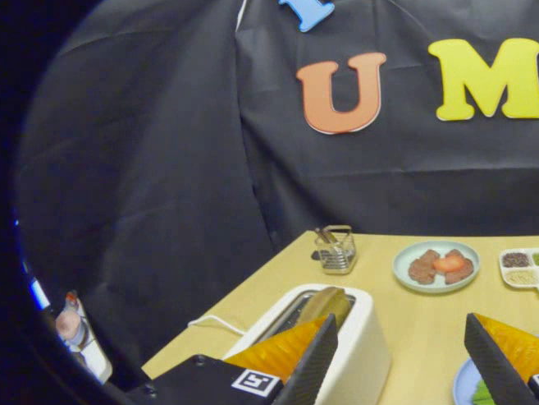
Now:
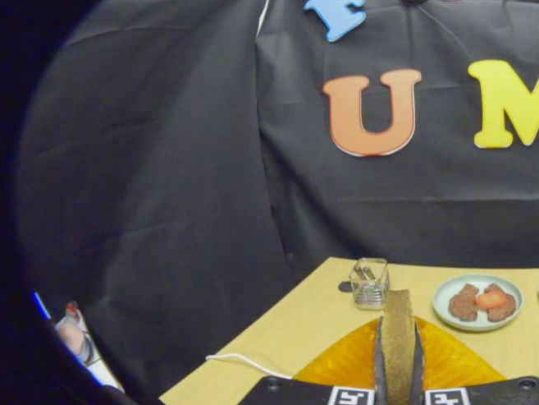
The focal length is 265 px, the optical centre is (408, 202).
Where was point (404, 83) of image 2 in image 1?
[369, 65]
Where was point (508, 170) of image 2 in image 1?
[471, 141]
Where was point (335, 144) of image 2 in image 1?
[309, 124]
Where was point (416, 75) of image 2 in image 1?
[381, 57]
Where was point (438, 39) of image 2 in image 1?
[401, 23]
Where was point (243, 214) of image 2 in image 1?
[227, 194]
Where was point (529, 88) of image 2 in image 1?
[488, 63]
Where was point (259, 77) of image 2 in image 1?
[239, 68]
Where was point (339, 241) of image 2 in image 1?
[316, 214]
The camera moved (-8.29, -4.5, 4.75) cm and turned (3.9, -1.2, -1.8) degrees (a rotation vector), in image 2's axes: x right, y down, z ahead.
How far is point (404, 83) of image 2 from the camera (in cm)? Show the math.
Match in image 1: (369, 65)
Lens distortion: too large to triangulate
Estimated depth ~ 74.1 cm
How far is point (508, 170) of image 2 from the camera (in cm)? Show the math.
Match in image 1: (471, 141)
Lens distortion: too large to triangulate
Estimated depth ~ 74.2 cm
